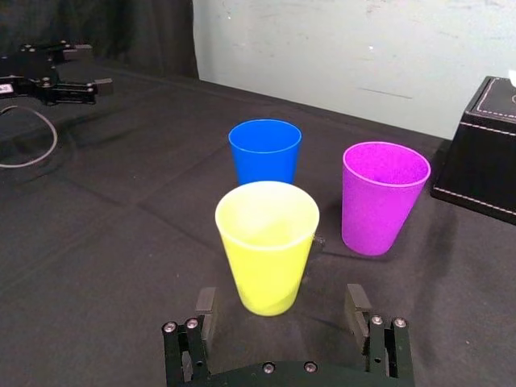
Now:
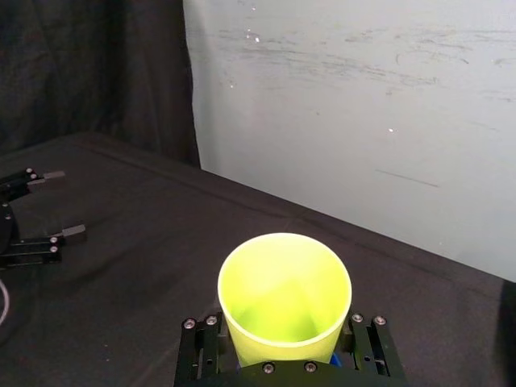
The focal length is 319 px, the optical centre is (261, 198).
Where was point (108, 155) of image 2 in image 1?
[119, 72]
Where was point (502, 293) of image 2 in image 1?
[441, 145]
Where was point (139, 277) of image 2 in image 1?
[154, 139]
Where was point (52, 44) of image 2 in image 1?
out of view
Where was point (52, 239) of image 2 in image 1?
[88, 84]
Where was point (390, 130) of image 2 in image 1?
[370, 47]
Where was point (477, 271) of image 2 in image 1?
[426, 134]
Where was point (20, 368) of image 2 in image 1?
[71, 181]
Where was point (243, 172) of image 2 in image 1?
hidden
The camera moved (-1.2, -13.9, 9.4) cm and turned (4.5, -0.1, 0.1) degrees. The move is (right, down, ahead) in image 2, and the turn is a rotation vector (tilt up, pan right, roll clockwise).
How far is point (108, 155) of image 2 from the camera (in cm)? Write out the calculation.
In image 1: (119, 72)
Lens distortion: small
Corrected for the turn = (119, 72) rotated by (-4.5, 0.1, -0.1) degrees = (123, 100)
Shift in y = 100 - 155 = -55 px
Pixels from centre = 100 - 198 = -98 px
Depth = (focal length × move down - pixels from centre × move ahead) / shift = (319 × (-13.9) - (-98) × 9.4) / (-55) = (-4434.1 - (-921.2)) / (-55) = -3512.9 / (-55) = 63.9 cm
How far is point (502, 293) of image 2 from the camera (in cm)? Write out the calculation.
In image 1: (441, 145)
Lens distortion: small
Corrected for the turn = (441, 145) rotated by (-4.5, 0.1, -0.1) degrees = (440, 170)
Shift in y = 170 - 293 = -123 px
Pixels from centre = 170 - 198 = -28 px
Depth = (focal length × move down - pixels from centre × move ahead) / shift = (319 × (-13.9) - (-28) × 9.4) / (-123) = (-4434.1 - (-263.2)) / (-123) = -4170.9 / (-123) = 33.9 cm
